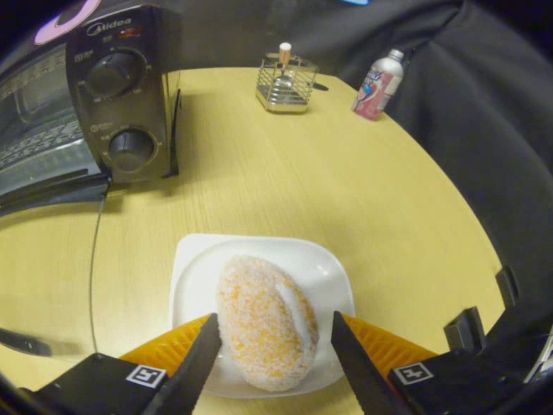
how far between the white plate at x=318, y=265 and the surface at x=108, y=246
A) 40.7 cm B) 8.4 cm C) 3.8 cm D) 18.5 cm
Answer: D) 18.5 cm
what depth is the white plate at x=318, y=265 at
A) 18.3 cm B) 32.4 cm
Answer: A) 18.3 cm
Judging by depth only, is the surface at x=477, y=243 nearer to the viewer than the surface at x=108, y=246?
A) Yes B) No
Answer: B) No
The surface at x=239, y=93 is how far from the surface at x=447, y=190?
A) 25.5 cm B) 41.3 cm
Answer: B) 41.3 cm
